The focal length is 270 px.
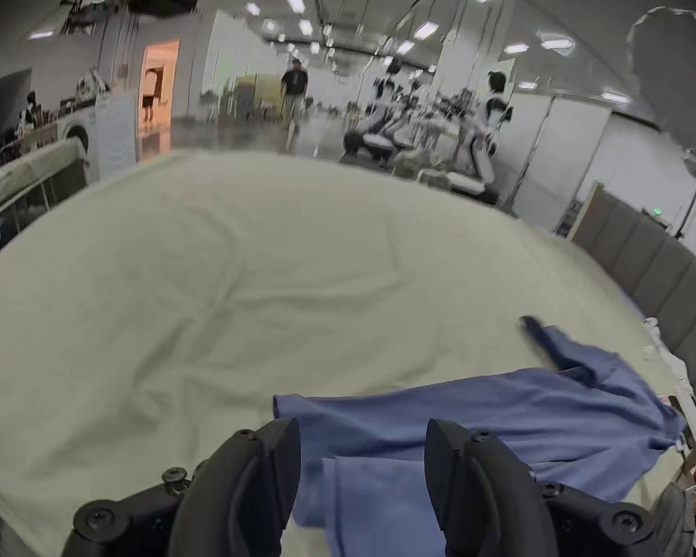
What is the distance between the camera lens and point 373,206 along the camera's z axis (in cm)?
62.6

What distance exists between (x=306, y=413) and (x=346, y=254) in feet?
0.946

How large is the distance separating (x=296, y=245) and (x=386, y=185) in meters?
0.539

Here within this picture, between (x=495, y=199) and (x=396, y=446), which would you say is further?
(x=495, y=199)

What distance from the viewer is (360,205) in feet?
1.988

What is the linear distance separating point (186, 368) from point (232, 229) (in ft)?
0.874

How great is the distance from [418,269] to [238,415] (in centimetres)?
33.3

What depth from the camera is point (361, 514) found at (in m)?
0.103

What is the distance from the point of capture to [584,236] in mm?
993

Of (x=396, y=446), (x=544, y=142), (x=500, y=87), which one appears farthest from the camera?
(x=544, y=142)

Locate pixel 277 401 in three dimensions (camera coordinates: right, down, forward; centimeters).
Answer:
(-5.1, 8.6, 17.2)

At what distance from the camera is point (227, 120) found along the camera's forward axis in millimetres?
5530

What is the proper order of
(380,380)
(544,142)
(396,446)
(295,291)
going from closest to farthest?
1. (396,446)
2. (380,380)
3. (295,291)
4. (544,142)

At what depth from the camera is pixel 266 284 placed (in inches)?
12.29

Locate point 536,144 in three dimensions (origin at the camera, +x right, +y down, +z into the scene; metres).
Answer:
(2.355, -1.792, 2.608)

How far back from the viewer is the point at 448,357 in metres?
0.272

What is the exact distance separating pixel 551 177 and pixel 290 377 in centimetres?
346.1

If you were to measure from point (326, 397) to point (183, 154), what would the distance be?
1028 millimetres

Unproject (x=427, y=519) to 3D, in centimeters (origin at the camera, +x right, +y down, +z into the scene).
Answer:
(4.3, 13.3, 10.3)

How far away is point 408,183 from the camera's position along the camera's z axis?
0.948 m

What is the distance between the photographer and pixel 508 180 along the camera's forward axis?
3.211m

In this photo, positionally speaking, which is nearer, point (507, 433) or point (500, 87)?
point (507, 433)
